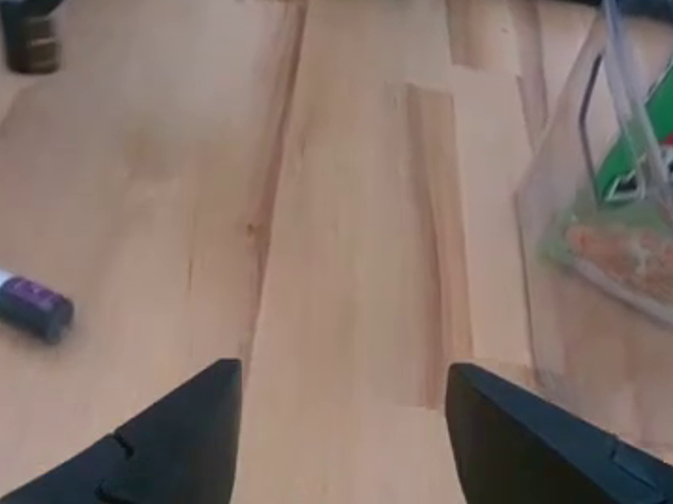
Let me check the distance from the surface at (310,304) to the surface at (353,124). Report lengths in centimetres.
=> I get 12.0 cm.
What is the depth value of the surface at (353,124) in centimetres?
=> It's 33.5 cm away.
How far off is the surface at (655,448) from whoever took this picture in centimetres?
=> It's roughly 24.9 cm from the lens.
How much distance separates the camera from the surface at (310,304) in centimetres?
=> The camera is 26.1 cm from the surface at (310,304).
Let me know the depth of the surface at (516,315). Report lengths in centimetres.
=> Roughly 27.7 cm from the viewpoint.
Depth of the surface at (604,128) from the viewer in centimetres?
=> About 26.4 cm from the camera.
